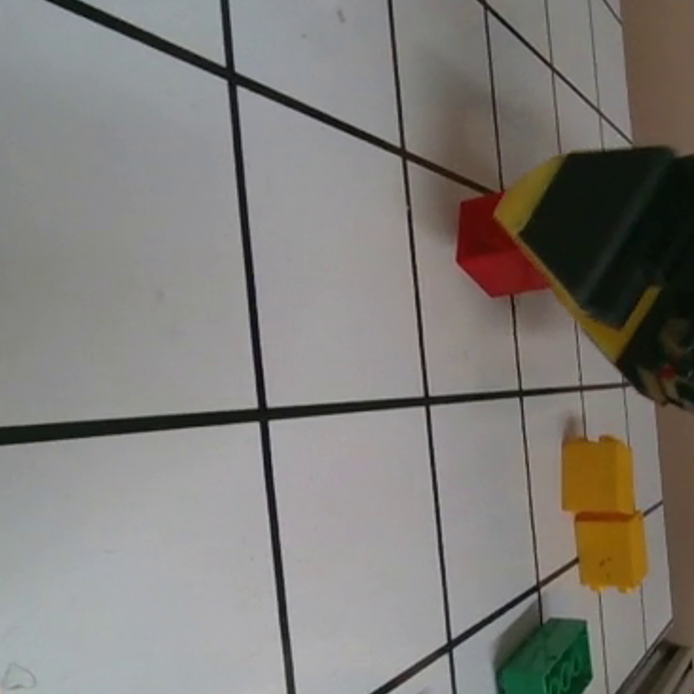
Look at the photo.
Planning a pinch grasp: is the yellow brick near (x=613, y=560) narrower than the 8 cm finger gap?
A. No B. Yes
B.
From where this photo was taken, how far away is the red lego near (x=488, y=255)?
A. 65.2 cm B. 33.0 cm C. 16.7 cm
B.
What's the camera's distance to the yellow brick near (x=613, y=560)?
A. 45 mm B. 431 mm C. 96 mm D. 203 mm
B.
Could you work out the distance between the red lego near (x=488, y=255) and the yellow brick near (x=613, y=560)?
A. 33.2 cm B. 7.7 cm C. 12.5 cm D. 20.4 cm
D.
